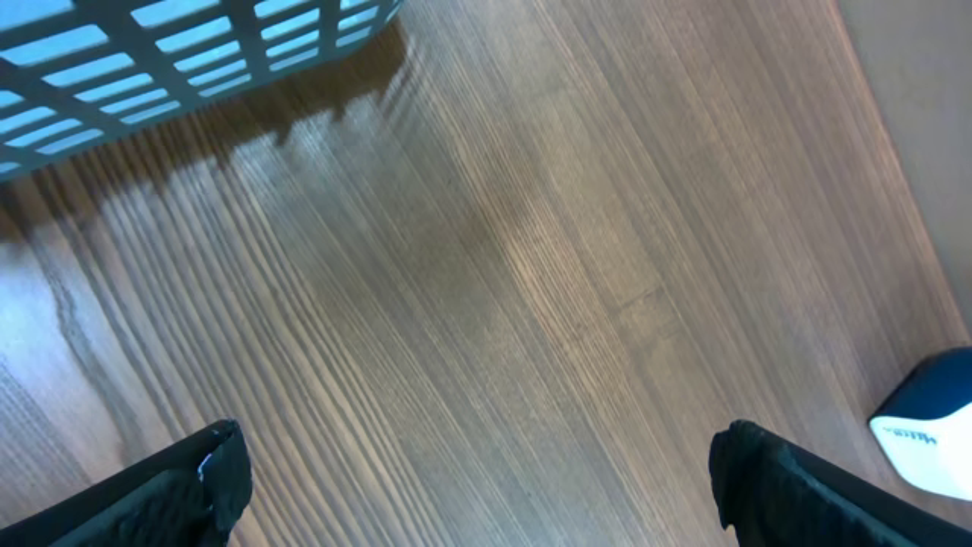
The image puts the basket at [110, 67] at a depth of 17.5 cm.
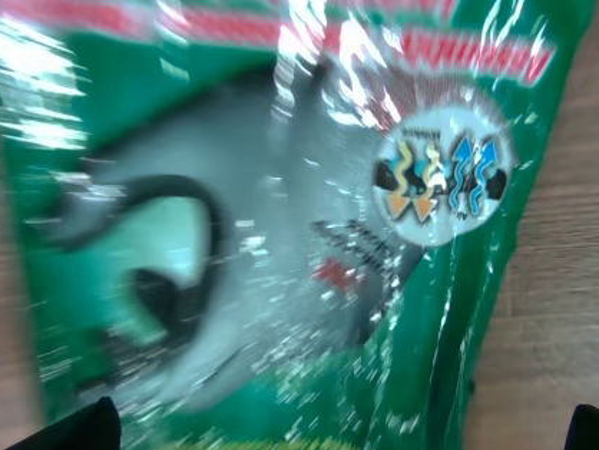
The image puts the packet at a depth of 11.6 cm.
